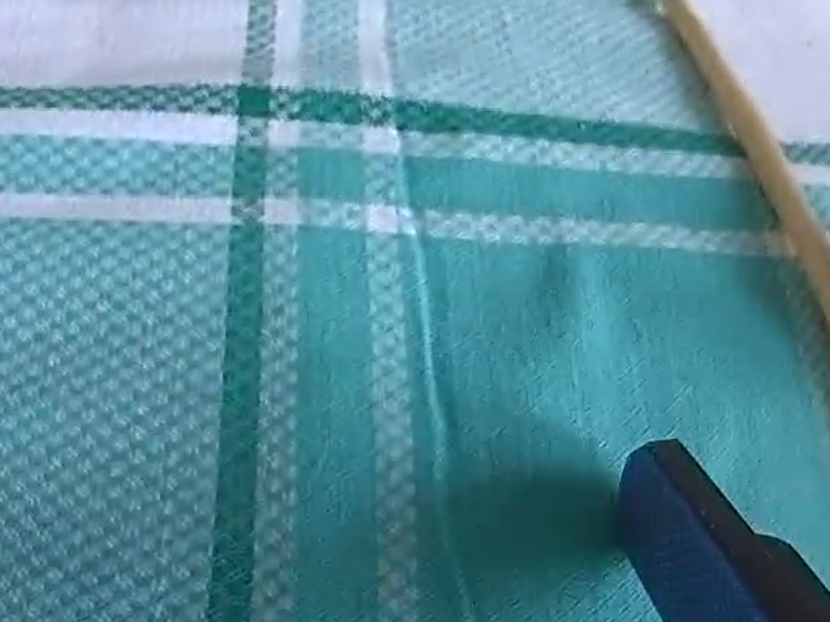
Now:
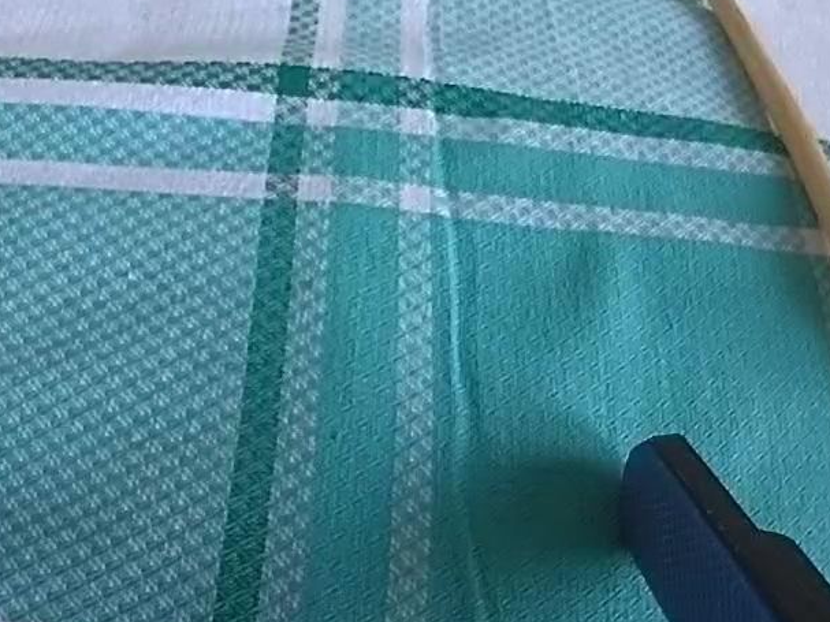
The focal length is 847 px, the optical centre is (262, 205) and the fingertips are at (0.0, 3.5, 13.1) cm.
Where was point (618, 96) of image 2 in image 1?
[578, 107]
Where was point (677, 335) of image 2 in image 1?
[646, 343]
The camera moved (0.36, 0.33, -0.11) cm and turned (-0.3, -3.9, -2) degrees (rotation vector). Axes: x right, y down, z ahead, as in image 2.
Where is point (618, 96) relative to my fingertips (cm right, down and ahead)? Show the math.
Same point in image 1: (578, 107)
Lens distortion: too large to triangulate
Depth by eye: about 15.1 cm
Right of the camera: about 6.8 cm
Down from the camera: about -2.1 cm
Offset = (right, down, depth) - fingertips = (6.8, -2.1, 15.1) - (0.0, 3.5, 13.1) = (6.8, -5.6, 2.0) cm
Would the fingertips close on that exact spot? no
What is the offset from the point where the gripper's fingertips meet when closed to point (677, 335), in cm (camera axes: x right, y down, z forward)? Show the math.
Same point in image 1: (646, 343)
Lens distortion: too large to triangulate
Depth by eye: about 12.2 cm
Right of the camera: about 6.6 cm
Down from the camera: about 2.1 cm
Offset = (right, down, depth) - fingertips = (6.6, 2.1, 12.2) - (0.0, 3.5, 13.1) = (6.6, -1.4, -0.9) cm
Would the fingertips close on that exact spot? no
